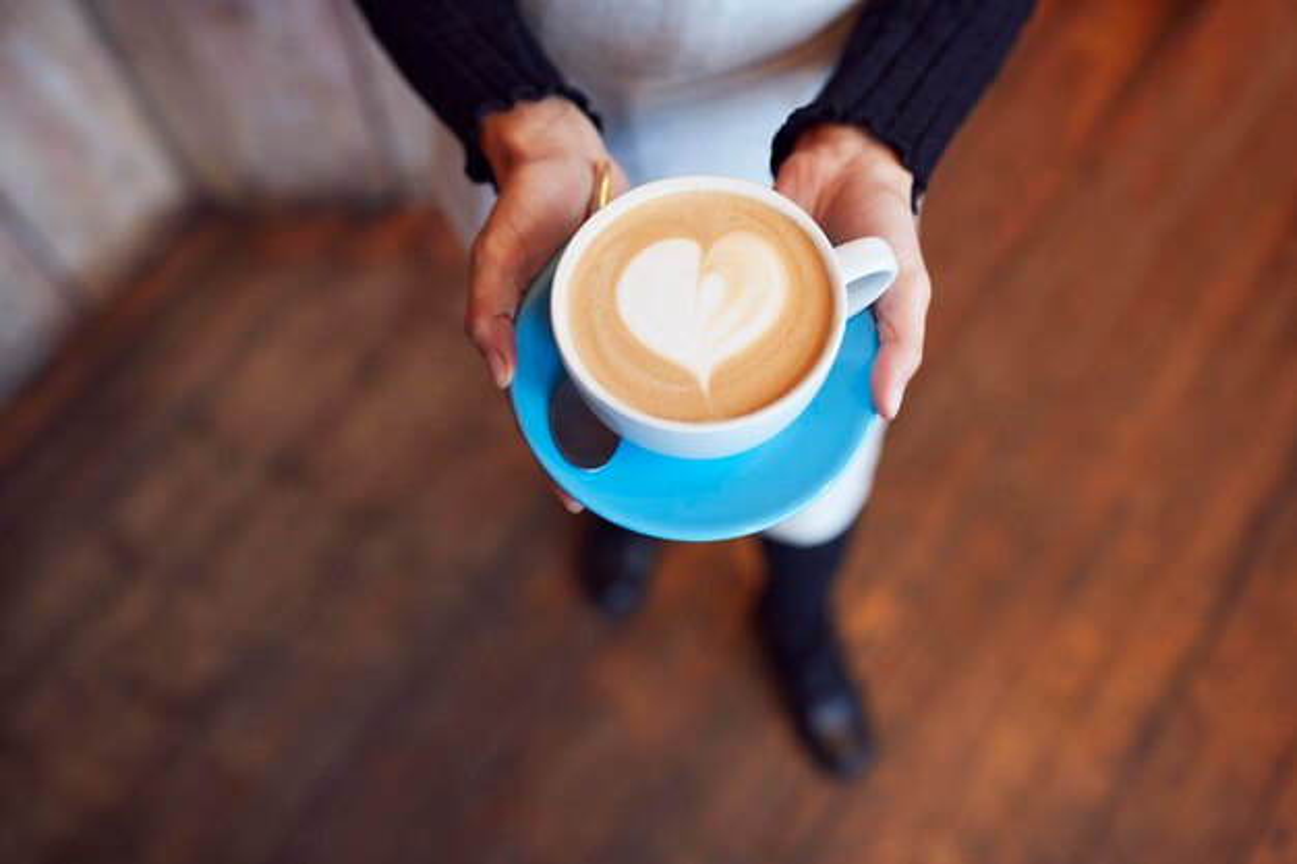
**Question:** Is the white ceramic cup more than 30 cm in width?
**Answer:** no

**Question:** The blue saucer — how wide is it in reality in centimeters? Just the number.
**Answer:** 12.7

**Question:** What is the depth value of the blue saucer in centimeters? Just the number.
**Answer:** 64.0

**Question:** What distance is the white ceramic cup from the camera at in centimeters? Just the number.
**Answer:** 60.8

